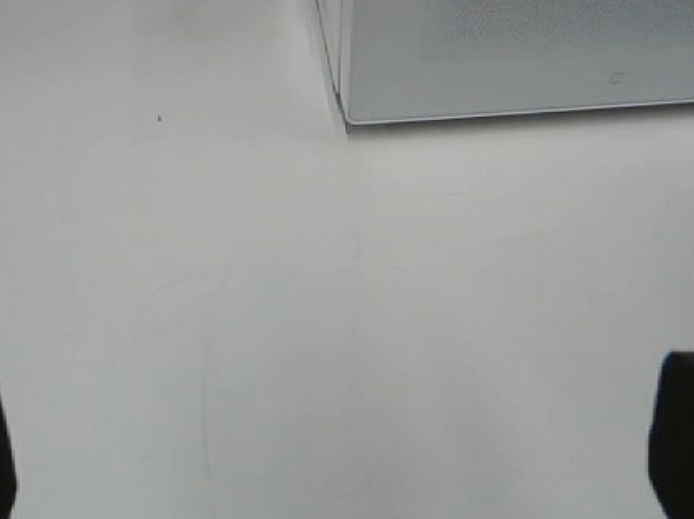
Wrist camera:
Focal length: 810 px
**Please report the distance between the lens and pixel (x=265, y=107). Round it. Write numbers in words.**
fifty-six centimetres

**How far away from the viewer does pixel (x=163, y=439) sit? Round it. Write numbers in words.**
thirty-nine centimetres

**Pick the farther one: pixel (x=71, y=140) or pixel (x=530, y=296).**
pixel (x=71, y=140)

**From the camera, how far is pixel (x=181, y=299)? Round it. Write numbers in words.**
forty-four centimetres

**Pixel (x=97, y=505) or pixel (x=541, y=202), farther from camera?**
pixel (x=541, y=202)

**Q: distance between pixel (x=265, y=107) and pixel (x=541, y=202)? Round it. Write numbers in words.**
twenty centimetres

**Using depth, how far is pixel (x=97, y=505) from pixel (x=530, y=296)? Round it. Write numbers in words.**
twenty-five centimetres

